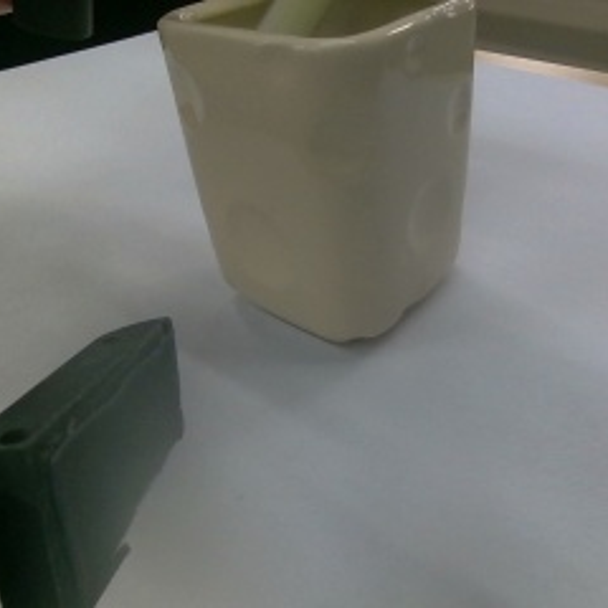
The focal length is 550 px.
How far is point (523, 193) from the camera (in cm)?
29.0
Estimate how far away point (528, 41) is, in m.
1.441
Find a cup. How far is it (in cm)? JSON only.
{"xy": [330, 158], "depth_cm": 15.1}
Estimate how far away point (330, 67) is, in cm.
13.7
